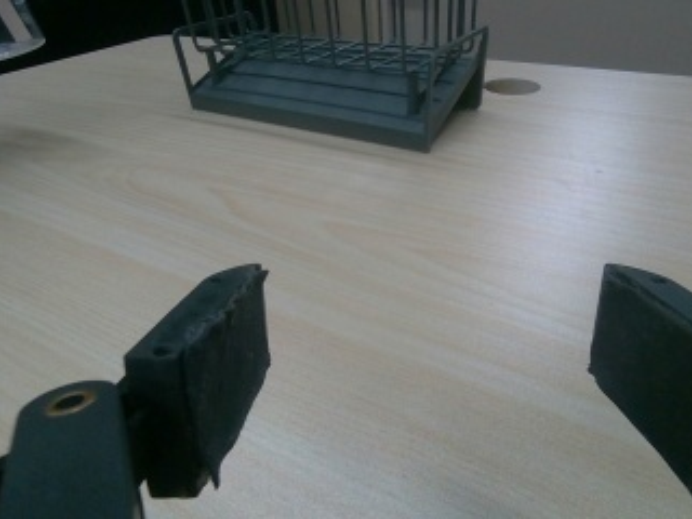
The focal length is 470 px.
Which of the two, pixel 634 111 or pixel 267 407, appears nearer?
pixel 267 407

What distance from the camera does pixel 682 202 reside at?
241 millimetres

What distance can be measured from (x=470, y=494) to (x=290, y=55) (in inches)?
14.45

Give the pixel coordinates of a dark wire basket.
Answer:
(338, 65)

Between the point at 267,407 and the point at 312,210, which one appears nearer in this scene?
the point at 267,407

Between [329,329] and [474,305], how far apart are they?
2.40 inches

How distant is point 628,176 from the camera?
266 millimetres

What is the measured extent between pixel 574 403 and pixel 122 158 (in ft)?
1.050

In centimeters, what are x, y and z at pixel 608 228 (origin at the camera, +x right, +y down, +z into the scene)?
(13.3, -1.6, 22.7)

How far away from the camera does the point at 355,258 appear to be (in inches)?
8.87

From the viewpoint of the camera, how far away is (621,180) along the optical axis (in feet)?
0.861

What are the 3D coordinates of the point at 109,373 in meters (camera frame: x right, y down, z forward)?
(-0.089, 0.043, 0.185)

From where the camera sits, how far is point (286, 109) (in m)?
0.357

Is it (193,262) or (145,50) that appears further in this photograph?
(145,50)

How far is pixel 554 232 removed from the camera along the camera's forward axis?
0.231 metres

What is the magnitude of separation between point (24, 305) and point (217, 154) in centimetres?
15.4

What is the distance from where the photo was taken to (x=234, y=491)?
0.143 metres

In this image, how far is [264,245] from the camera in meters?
0.240
